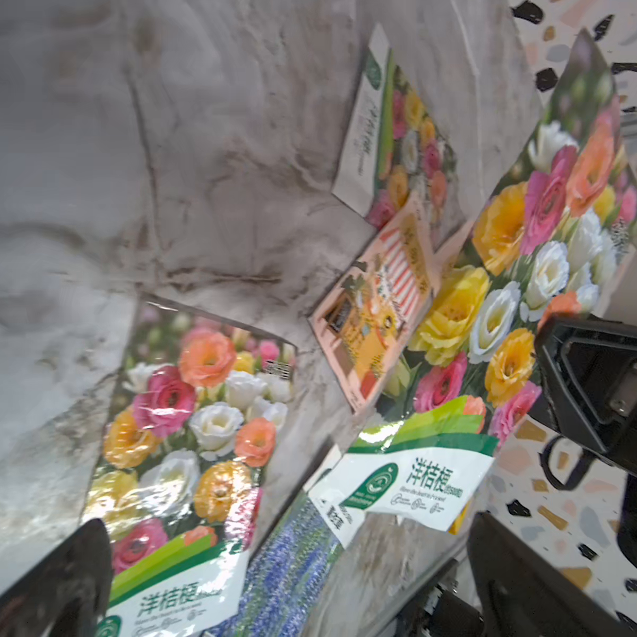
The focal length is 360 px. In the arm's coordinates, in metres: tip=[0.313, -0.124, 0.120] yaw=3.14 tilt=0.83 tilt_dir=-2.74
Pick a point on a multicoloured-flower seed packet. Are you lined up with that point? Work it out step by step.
Multicoloured-flower seed packet: at (203, 392)
Spot straight below the gripper: (131, 417)
Offset right in the image: about 0.038 m
Offset up in the image: about 0.002 m
Image right, in the arm's axes = (cos(yaw), sin(yaw)) = (cos(3.14), sin(3.14)) = (-1.000, 0.002)
Image up, in the arm's axes = (-sin(yaw), cos(yaw)) = (-0.002, -1.000)
Move = offset right * image right + offset up * image up = 0.038 * (-1.000, 0.002) + 0.002 * (-0.002, -1.000) = (-0.038, -0.002) m
Target = tip + move = (0.313, -0.124) + (-0.038, -0.002) = (0.275, -0.126) m
Length of the move = sqrt((-0.038)^2 + (-0.002)^2) = 0.038 m
Lined up (within 0.02 m)? 0.038 >= 0.02, so no
